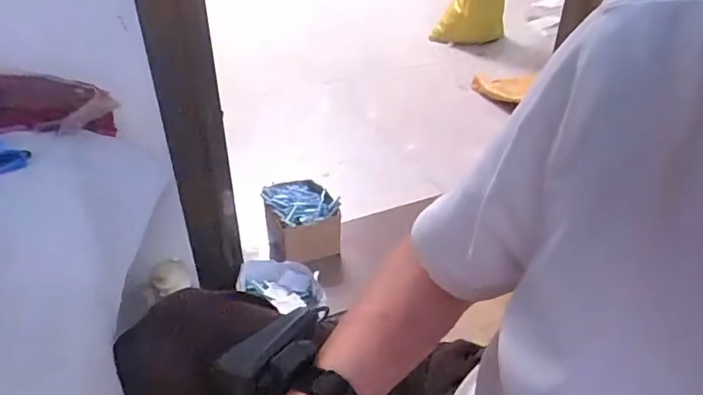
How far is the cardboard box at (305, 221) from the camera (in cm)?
125.1
